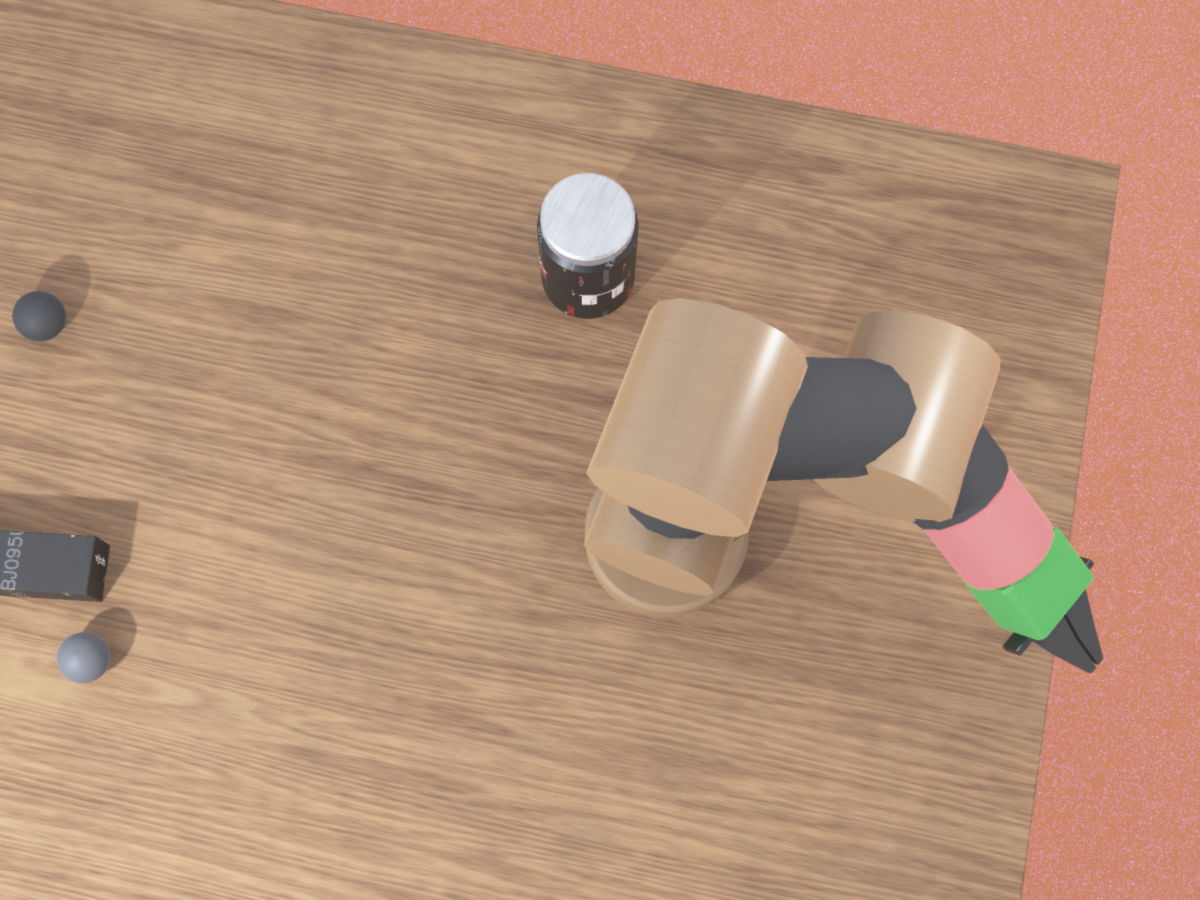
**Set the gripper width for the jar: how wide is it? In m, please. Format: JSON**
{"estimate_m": 0.08}

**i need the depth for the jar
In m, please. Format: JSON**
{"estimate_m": 1.18}

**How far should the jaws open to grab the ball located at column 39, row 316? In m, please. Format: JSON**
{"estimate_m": 0.04}

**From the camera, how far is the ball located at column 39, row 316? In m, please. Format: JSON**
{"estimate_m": 1.26}

